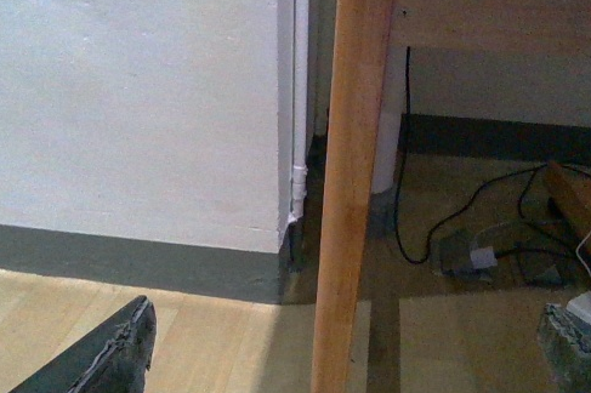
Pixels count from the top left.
(1) Is the desk leg at (352,187) on the left or right of the gripper as seen in the photo? Answer in a sentence.
Solution: To line up with the desk leg at (352,187), the gripper must shift right.
(2) Quick check: fingertips to the desk leg at (352,187), along the approach axis, how far? Answer in a sentence.
Solution: For the fingertips to be even with the desk leg at (352,187), the arm must advance 27.0 cm.
